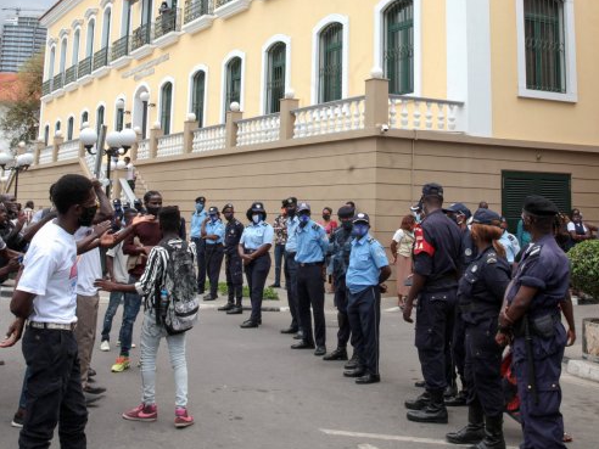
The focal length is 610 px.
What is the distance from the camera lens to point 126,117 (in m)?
27.6

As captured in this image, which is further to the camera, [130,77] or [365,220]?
[130,77]

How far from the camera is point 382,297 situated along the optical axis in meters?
13.4

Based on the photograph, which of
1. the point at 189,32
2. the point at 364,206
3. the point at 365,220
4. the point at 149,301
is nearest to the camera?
the point at 149,301

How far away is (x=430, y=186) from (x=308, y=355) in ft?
10.8

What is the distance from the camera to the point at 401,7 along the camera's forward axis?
50.5 feet

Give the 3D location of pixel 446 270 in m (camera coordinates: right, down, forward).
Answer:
(1.32, 0.42, 5.45)

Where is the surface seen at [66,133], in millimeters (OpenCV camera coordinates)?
(-13246, -5187, 34411)

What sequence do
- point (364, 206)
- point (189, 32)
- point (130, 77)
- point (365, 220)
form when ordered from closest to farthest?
point (365, 220)
point (364, 206)
point (189, 32)
point (130, 77)

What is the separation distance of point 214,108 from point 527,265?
18872 mm

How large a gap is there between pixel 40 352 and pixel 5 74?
215ft

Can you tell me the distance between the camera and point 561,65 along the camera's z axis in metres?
15.1

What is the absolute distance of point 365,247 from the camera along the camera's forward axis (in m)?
6.84

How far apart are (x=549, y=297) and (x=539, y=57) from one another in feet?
41.1

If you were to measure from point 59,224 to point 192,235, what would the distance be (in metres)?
9.73

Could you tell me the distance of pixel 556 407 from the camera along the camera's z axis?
381 cm

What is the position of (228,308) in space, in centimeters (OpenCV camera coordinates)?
(-136, 160, 1152)

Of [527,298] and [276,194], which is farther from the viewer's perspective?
[276,194]

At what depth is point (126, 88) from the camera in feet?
92.1

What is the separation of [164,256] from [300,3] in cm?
1483

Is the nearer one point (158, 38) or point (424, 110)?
point (424, 110)

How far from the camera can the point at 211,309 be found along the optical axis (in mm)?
11756

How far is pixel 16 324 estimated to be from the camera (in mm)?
3954
